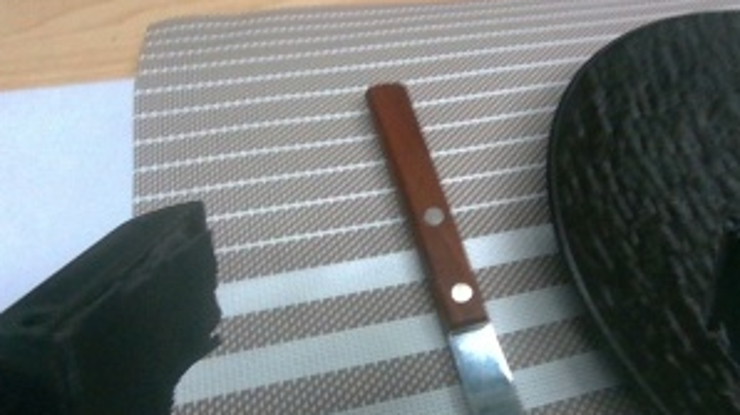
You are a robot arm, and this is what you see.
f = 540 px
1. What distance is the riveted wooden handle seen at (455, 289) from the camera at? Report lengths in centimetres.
Around 15.9 centimetres.
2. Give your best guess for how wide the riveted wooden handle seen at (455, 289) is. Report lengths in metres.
Best guess: 0.013 metres.
